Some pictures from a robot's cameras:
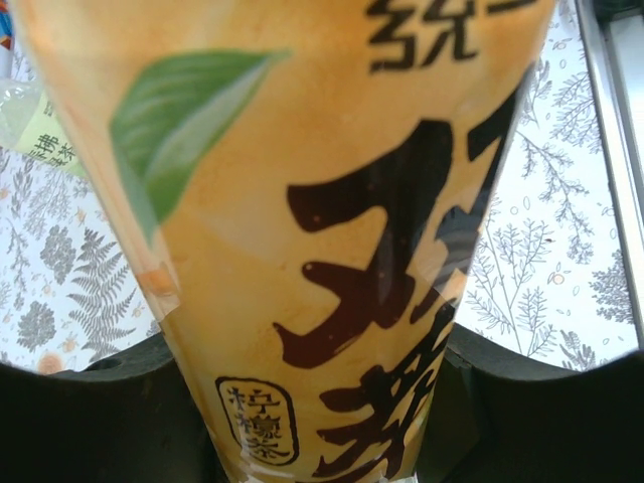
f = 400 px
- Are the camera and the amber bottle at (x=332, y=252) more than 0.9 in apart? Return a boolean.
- True
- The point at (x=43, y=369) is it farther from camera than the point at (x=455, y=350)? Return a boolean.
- True
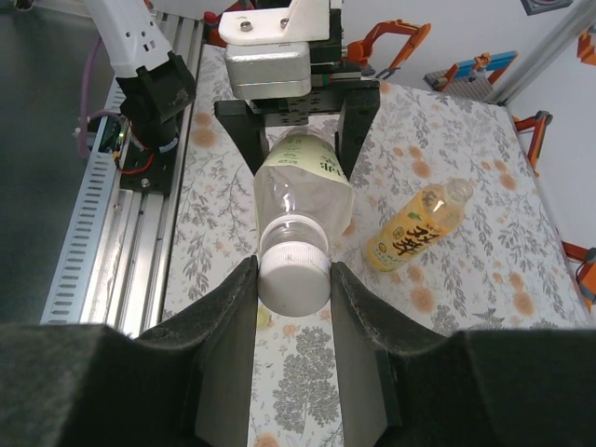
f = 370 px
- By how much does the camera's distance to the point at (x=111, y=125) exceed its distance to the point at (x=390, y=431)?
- 20.0 in.
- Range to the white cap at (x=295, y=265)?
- 5.4 in.
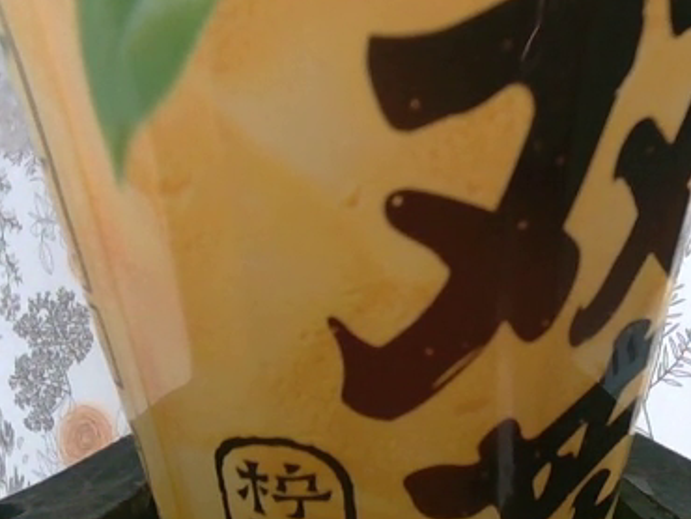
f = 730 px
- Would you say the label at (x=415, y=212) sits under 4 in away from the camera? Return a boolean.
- True
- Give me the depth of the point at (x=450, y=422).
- 2.3 in.
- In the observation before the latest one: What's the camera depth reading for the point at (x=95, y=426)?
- 1.5 in.
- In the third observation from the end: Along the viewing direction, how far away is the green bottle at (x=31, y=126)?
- 10.9 in.
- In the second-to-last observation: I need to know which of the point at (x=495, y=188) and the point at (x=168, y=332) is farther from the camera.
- The point at (x=495, y=188).
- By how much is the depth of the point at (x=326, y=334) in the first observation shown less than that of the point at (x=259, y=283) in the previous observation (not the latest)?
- 3.2 in.
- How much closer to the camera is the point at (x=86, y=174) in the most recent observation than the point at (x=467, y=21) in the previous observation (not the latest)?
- 27.5 in.
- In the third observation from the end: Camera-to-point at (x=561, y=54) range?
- 12.9 in.
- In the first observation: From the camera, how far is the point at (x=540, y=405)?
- 2.1 in.
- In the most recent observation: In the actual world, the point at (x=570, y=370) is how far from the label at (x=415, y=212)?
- 0.9 in.
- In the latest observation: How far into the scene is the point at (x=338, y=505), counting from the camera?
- 2.5 in.
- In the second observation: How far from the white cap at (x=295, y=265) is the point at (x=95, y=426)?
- 4.0 in.
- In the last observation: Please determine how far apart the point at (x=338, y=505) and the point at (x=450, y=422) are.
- 0.5 in.
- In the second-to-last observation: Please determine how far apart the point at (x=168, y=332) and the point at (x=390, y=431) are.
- 1.8 in.
